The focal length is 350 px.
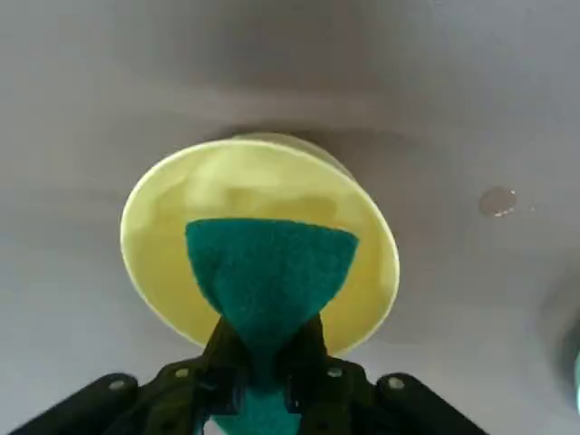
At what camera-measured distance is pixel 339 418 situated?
0.081 meters

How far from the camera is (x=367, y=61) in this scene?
0.144m

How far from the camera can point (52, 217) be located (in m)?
0.208

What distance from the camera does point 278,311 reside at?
0.402 ft

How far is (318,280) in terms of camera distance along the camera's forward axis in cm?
12.6

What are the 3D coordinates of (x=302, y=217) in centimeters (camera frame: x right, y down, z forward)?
(0.5, -0.2, 18.1)

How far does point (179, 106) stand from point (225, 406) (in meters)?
0.129

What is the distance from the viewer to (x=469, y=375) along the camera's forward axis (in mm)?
233

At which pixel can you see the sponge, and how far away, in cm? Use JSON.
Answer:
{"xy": [270, 282], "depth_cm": 12.4}

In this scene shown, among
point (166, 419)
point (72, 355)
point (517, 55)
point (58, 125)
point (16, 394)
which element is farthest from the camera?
point (16, 394)

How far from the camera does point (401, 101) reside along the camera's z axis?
151mm

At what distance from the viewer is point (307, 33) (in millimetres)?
142

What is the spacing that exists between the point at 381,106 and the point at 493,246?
0.096 m

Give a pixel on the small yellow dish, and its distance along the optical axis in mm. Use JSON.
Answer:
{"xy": [159, 235], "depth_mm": 169}

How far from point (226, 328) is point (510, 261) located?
152 millimetres

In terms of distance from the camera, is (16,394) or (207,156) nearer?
(207,156)

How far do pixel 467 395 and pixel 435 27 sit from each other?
0.235 m

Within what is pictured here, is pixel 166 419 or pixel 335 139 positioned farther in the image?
pixel 335 139

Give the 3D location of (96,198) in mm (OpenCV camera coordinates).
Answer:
(-111, -13, 196)
